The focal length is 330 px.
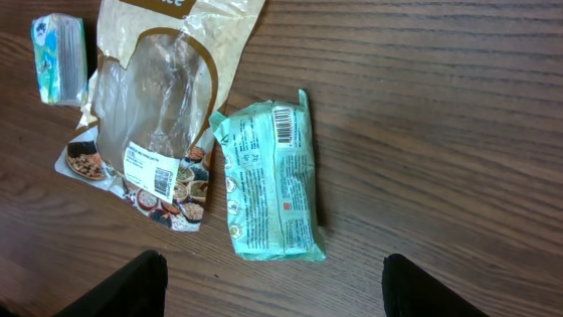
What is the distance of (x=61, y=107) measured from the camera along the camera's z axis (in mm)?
331

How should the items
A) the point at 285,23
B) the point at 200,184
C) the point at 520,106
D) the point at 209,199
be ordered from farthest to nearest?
the point at 209,199, the point at 200,184, the point at 285,23, the point at 520,106

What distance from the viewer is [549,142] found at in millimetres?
196

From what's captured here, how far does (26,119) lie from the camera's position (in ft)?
1.155

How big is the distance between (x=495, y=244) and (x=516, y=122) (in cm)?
8.3

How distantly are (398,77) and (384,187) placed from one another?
0.255 feet

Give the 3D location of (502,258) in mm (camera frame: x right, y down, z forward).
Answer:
(149, 67, 220)

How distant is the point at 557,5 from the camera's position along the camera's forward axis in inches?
7.12

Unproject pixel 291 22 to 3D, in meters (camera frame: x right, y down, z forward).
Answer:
(0.007, -0.099, 0.234)

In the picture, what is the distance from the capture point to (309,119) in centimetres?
23.3

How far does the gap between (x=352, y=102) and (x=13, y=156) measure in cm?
39.0

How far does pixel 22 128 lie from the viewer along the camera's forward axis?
1.175 ft

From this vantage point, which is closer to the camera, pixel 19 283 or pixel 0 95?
pixel 0 95

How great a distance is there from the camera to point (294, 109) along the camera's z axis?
22.8cm

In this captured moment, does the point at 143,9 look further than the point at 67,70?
No

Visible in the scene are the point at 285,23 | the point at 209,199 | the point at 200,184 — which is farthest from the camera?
the point at 209,199

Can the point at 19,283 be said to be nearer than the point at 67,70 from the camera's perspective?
No

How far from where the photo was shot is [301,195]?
0.232m

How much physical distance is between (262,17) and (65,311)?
0.734 feet

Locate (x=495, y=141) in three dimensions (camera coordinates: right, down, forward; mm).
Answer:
(137, -11, 206)

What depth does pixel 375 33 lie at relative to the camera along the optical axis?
0.216 meters

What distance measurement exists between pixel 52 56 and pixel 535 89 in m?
0.356

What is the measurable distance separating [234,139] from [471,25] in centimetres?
17.1
